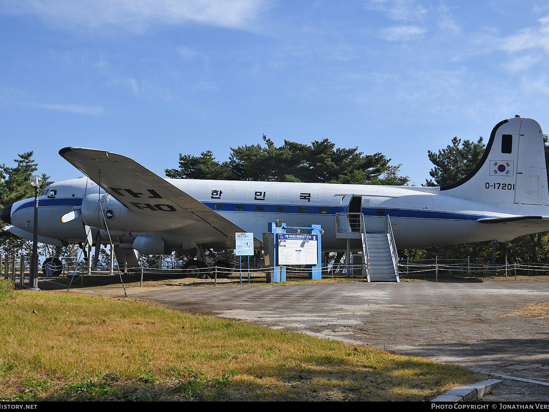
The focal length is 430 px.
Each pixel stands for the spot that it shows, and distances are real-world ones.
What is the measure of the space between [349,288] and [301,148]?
32418 mm

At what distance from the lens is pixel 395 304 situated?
443 inches

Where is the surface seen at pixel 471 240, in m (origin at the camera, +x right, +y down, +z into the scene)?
(10.33, 1.81, 22.45)

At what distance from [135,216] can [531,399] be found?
18.5 meters

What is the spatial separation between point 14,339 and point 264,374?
12.4 ft

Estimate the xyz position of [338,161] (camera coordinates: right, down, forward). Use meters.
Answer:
(6.75, -4.66, 45.50)

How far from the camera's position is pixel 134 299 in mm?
12254

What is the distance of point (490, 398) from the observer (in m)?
3.87

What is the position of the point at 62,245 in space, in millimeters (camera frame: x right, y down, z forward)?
(-11707, 2170, 24101)

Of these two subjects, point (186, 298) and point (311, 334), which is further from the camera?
point (186, 298)

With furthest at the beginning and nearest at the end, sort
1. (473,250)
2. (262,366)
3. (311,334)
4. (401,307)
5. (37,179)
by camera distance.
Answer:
(473,250)
(37,179)
(401,307)
(311,334)
(262,366)

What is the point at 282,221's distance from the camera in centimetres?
2104

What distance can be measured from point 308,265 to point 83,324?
15.4 m

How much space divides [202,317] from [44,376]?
4.22 metres

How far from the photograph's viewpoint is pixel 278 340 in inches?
248

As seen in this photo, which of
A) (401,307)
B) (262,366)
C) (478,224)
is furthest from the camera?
(478,224)

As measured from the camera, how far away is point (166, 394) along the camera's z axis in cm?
387

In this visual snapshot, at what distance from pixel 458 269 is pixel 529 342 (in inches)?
810

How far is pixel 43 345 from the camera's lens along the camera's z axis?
567 centimetres

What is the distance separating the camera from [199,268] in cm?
2136

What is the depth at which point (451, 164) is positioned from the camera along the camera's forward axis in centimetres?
4129

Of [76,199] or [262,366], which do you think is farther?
[76,199]

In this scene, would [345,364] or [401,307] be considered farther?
[401,307]
